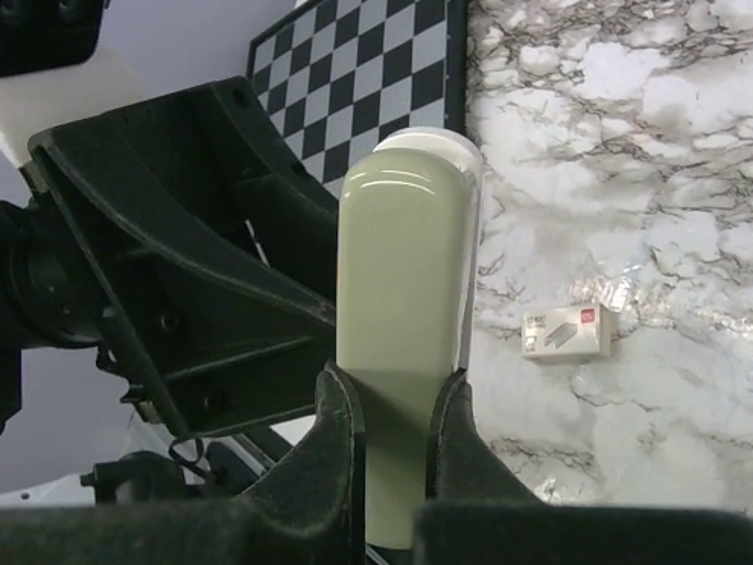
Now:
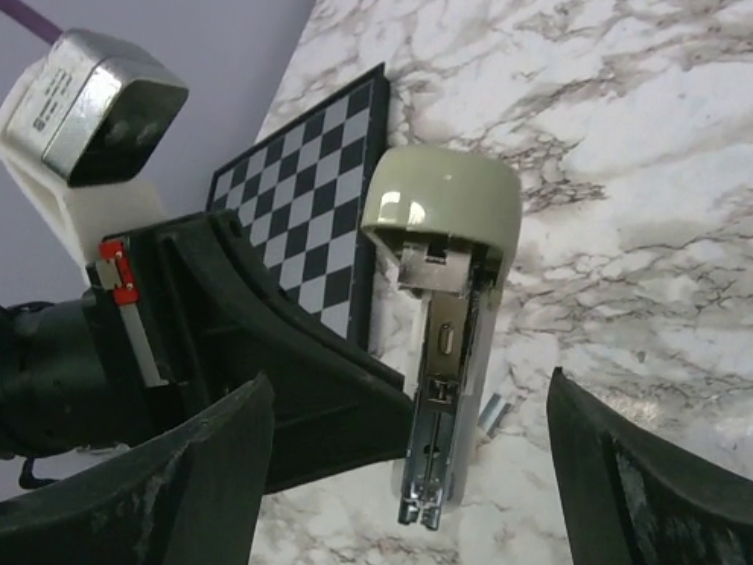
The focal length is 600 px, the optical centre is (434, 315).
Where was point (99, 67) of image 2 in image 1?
moved
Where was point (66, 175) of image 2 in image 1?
moved
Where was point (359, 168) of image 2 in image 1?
[441, 25]
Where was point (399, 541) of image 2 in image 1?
[517, 443]
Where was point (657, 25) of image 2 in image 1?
out of view
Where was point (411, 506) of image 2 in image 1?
moved
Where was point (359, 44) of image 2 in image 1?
out of view
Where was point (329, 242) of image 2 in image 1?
[408, 114]
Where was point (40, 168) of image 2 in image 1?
moved
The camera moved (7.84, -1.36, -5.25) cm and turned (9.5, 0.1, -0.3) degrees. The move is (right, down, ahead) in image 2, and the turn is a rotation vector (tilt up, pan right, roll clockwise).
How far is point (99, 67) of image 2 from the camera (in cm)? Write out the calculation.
Match in image 1: it moved, so can't triangulate
Estimated depth ≈ 17.1 cm
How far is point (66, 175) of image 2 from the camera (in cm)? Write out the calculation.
Match in image 1: it moved, so can't triangulate
Estimated depth ≈ 18.0 cm
